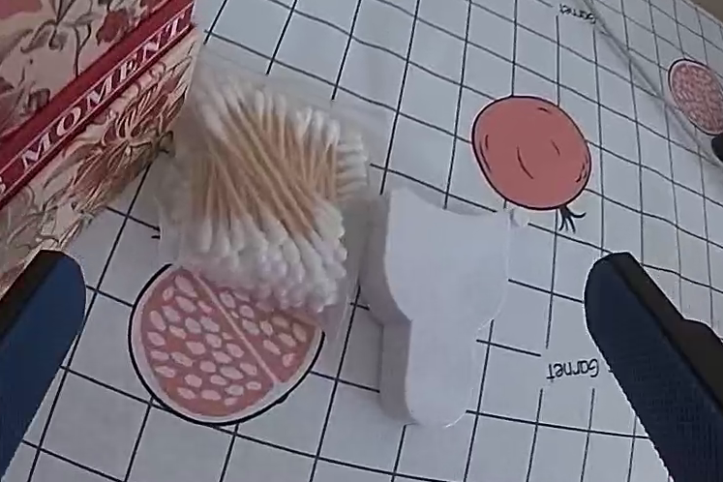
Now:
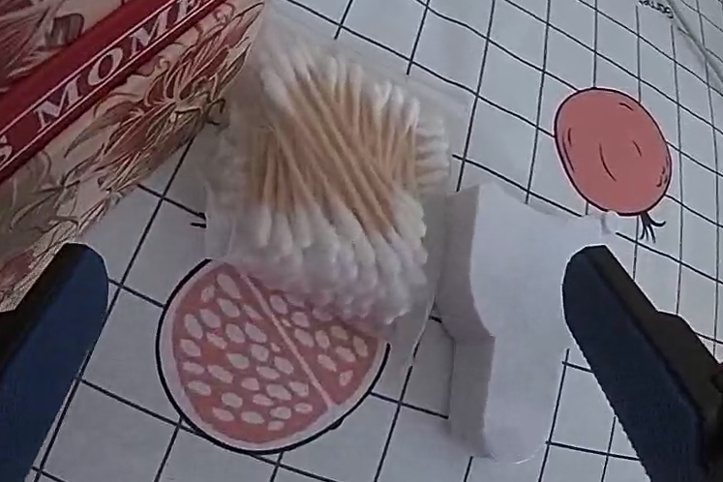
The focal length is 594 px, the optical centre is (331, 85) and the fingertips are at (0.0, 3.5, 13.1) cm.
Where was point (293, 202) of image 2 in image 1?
[229, 214]
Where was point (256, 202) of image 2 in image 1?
[199, 216]
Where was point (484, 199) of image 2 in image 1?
[396, 203]
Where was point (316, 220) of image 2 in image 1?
[249, 227]
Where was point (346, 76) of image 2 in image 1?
[272, 106]
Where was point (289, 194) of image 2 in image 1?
[226, 207]
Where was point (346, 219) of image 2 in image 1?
[274, 225]
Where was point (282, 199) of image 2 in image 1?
[220, 212]
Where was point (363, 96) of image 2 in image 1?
[287, 122]
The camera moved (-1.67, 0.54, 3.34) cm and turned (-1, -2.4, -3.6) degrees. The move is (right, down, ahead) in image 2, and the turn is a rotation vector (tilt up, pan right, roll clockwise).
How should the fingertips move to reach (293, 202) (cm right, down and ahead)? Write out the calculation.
Match in image 1: (229, 214)
Lens distortion: small
With the camera's turn undone = (229, 214) rotated by (1, 2.4, 3.6) degrees = (247, 197)
Shift in x = 247 − 293 = -46 px
Pixels from centre = 247 − 331 = -84 px
Depth = (focal length × move right − pixels from centre × move ahead) / shift = (594 × (-1.67) − (-84) × 3.34) / (-46) = (-991.98 − (-280.56)) / (-46) = -711.42 / (-46) = 15.5 cm
Right of the camera = (x − centre x) × depth / focal length = (293 − 331) × 15.5 / 594 = -1.0 cm
Down from the camera = (y − centre y) × depth / focal length = (202 − 85) × 15.5 / 594 = 3.1 cm
Offset = (right, down, depth) − fingertips = (-1.0, 3.1, 15.5) − (0.0, 3.5, 13.1) = (-1.0, -0.4, 2.4) cm
Between the fingers? no
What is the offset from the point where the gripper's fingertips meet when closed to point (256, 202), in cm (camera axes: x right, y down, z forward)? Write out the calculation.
Match in image 1: (199, 216)
Lens distortion: too large to triangulate
Depth ≈ 14.5 cm
Right of the camera = (x − centre x) × depth / focal length = (256 − 331) × 14.5 / 594 = -1.8 cm
Down from the camera = (y − centre y) × depth / focal length = (202 − 85) × 14.5 / 594 = 2.9 cm
Offset = (right, down, depth) − fingertips = (-1.8, 2.9, 14.5) − (0.0, 3.5, 13.1) = (-1.8, -0.6, 1.4) cm
Between the fingers? no
